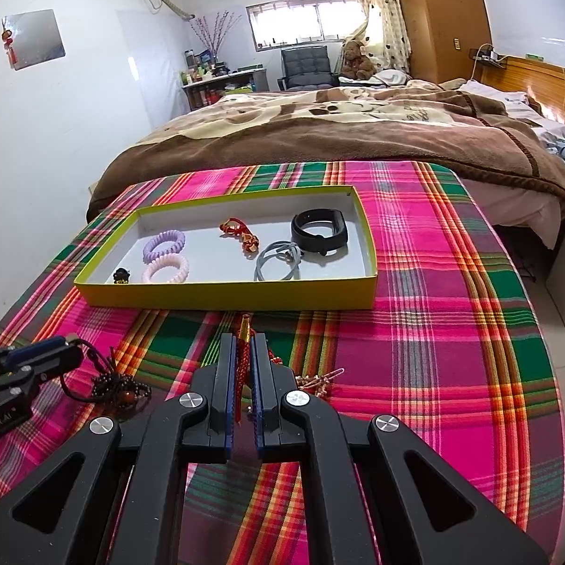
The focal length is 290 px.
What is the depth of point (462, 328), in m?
0.162
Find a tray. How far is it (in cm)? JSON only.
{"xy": [342, 280], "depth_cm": 18.6}
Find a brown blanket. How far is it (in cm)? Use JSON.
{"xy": [462, 131], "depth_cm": 60.7}
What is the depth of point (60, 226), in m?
1.400
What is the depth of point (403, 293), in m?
0.202
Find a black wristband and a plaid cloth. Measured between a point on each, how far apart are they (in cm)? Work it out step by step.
Black wristband: at (311, 242), depth ≈ 25.4 cm
Plaid cloth: at (448, 352), depth ≈ 15.4 cm
Offset in the image plane ≈ 11.3 cm
Depth offset = 25.4 - 15.4 = 10.0 cm
Distance = √(offset in the image plane² + depth offset²) = √(11.3² + 10.0²) = 15.1 cm
